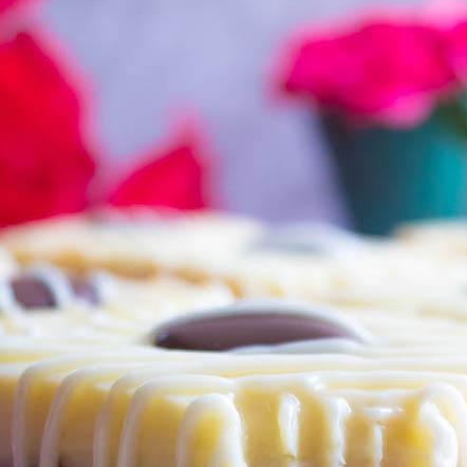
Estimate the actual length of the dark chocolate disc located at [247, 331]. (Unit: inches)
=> 1.6 in
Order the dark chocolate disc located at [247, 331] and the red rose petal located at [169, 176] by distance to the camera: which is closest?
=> the dark chocolate disc
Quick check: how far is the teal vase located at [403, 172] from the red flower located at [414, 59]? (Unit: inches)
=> 1.7 in
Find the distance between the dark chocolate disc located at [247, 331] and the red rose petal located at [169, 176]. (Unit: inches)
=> 10.6 in
